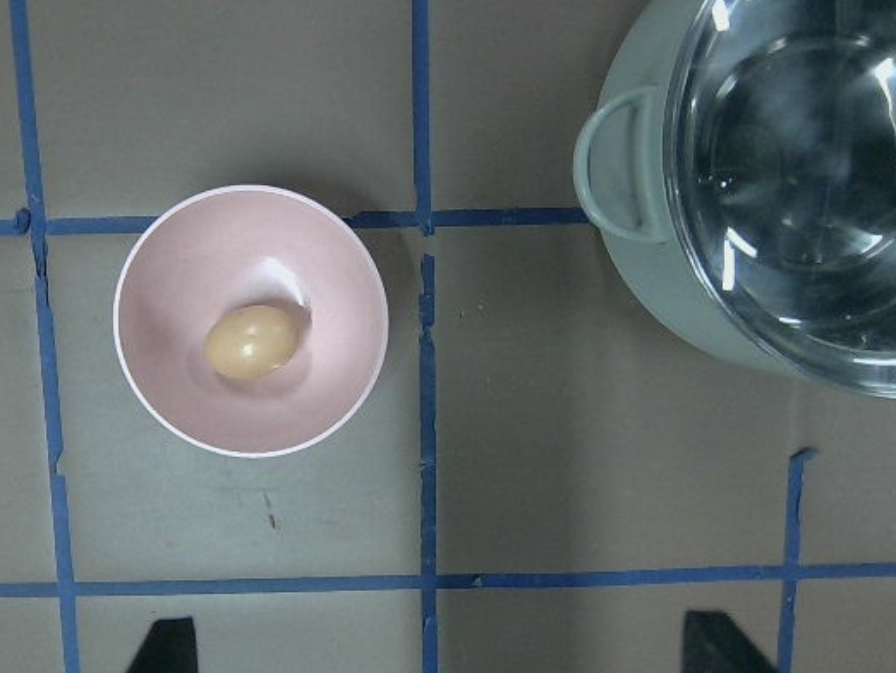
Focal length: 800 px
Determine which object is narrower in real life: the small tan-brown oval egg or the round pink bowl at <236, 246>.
The small tan-brown oval egg
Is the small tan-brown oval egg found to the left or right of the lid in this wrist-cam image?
Left
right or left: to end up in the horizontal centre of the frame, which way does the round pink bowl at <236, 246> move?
Right
